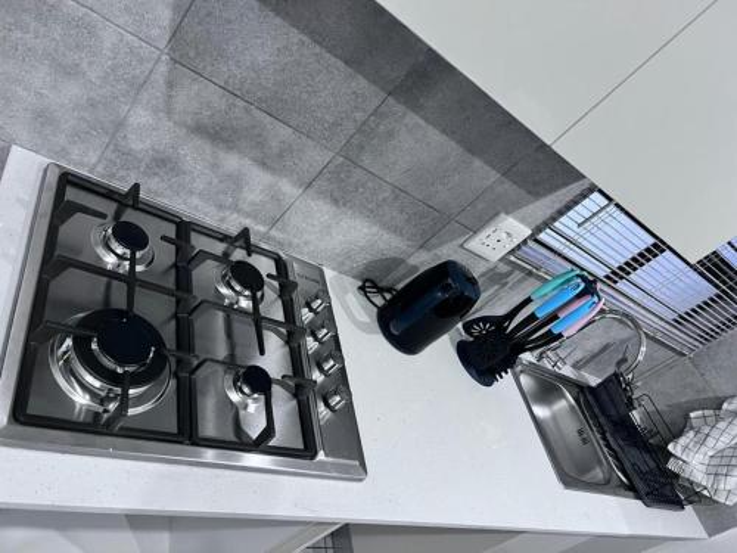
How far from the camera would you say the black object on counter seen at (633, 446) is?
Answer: about 155.6 cm
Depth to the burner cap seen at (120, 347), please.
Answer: about 80.5 cm
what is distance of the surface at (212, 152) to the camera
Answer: about 100.7 cm
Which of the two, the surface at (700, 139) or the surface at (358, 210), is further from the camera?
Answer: the surface at (358, 210)
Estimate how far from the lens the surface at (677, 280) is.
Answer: about 151.1 cm
